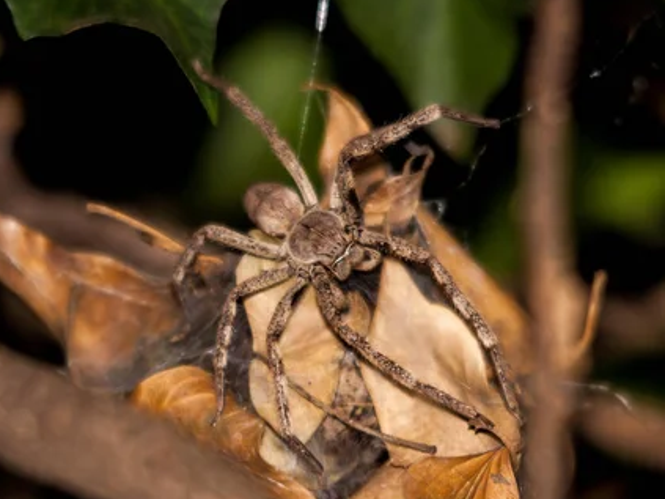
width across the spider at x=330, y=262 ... 6.5 cm
